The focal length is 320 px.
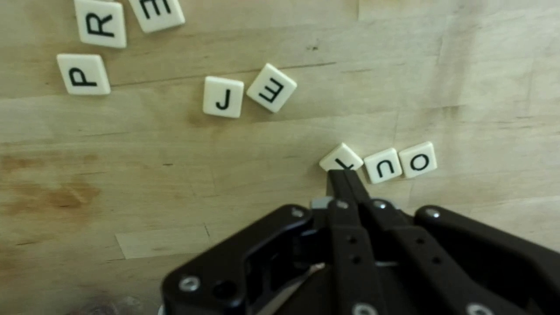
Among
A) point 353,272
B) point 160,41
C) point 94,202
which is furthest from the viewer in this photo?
point 94,202

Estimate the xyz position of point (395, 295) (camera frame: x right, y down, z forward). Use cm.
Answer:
(3.0, 3.6, 8.4)

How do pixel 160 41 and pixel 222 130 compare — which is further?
pixel 222 130

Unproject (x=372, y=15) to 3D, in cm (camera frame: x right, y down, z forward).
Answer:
(4.1, -6.5, 14.6)

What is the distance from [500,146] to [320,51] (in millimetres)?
122

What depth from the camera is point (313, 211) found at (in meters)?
0.13

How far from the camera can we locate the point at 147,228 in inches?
8.08

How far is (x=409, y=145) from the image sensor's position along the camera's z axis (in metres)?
0.18

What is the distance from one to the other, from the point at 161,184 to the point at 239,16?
104 millimetres

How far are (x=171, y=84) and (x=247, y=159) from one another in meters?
0.06

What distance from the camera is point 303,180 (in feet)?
0.63

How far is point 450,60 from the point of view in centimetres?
15.9

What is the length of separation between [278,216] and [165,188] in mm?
99

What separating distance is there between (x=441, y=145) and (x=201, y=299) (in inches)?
6.23

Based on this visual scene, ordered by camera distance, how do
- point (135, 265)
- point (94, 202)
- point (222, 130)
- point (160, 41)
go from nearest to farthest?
point (160, 41)
point (222, 130)
point (94, 202)
point (135, 265)

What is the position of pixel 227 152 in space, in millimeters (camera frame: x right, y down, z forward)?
(-31, -4, 179)

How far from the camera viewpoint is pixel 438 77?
0.16 m

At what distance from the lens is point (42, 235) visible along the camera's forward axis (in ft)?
0.67

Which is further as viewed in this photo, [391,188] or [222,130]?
[391,188]

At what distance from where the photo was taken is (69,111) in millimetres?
161

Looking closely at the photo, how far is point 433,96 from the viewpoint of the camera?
168 mm

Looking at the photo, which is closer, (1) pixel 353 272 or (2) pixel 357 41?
(1) pixel 353 272

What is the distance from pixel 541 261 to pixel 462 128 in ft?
0.33
